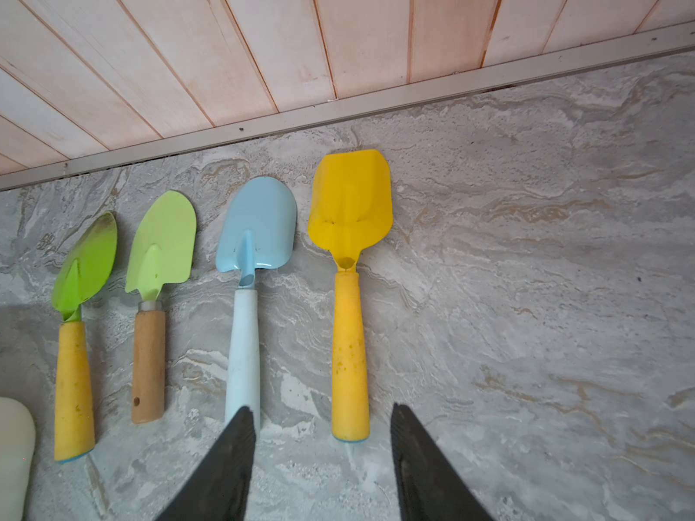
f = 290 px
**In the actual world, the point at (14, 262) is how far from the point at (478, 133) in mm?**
484 millimetres.

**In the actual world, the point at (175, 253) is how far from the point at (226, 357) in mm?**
97 millimetres.

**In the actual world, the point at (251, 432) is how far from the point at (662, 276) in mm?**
256 millimetres.

